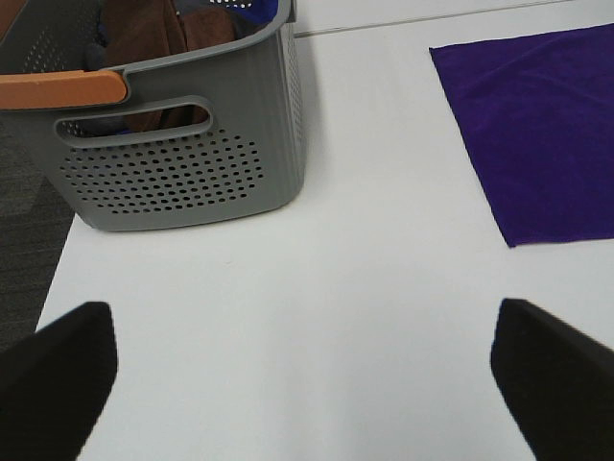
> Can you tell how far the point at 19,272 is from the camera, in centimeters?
154.8
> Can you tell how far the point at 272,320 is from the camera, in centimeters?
40.6
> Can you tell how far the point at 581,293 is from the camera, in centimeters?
38.5
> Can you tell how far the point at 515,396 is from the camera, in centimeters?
11.1
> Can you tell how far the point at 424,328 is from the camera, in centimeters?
38.3
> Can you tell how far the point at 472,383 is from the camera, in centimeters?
35.1
